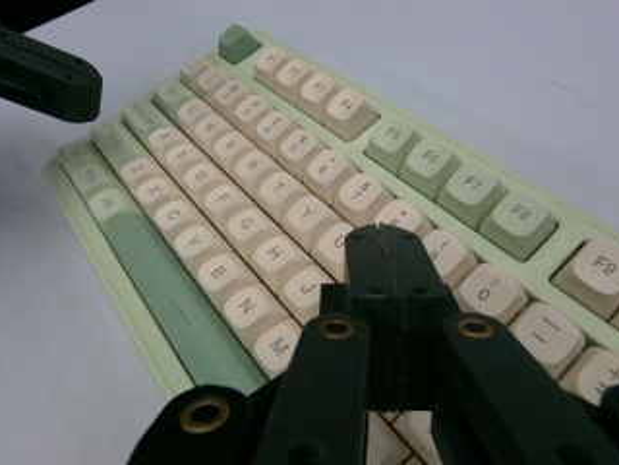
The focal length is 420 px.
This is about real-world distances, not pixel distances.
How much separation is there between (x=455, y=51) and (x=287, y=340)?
205 mm

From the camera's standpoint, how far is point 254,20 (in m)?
0.319

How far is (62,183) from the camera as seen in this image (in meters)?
0.212

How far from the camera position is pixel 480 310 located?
0.119m

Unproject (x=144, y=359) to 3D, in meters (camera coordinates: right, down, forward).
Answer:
(-0.056, 0.044, 0.149)

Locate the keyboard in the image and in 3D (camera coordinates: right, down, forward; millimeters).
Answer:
(252, 194), at (-23, -16, 176)

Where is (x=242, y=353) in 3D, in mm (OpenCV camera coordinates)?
(-21, 39, 137)

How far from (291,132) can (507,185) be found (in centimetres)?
9.2

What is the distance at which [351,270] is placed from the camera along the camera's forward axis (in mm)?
86

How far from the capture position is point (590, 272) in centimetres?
11.4

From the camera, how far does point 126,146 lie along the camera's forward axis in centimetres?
20.9

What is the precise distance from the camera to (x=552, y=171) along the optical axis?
180 millimetres

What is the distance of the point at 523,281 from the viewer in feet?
0.413

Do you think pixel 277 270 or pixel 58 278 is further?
pixel 58 278

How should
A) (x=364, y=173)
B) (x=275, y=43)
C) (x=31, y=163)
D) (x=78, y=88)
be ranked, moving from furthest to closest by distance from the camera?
(x=31, y=163) → (x=275, y=43) → (x=78, y=88) → (x=364, y=173)

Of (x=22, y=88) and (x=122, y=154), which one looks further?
(x=122, y=154)

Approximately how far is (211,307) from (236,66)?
142 mm

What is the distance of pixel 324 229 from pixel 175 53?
0.231m
